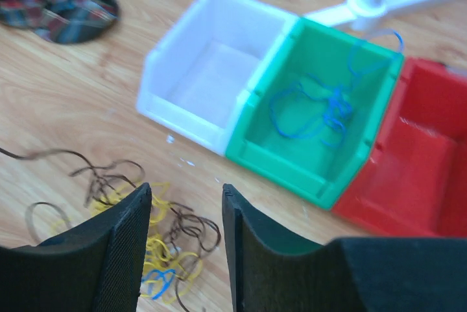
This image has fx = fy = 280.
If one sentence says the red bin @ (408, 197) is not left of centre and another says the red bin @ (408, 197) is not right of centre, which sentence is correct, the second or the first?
The first
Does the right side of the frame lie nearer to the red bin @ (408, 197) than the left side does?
Yes
